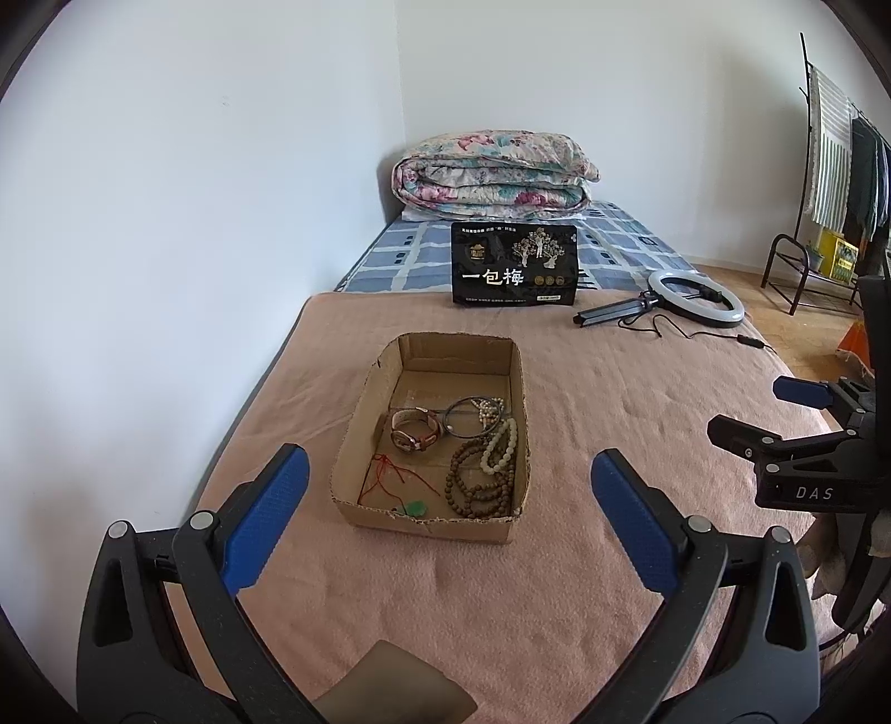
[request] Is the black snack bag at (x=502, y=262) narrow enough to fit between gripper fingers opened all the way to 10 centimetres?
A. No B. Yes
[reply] A
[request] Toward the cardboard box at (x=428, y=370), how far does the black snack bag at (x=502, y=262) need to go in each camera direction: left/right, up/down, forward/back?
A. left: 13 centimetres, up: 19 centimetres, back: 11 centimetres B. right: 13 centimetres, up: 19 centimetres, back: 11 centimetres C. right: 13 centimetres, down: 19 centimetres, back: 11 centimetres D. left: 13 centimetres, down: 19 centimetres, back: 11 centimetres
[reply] D
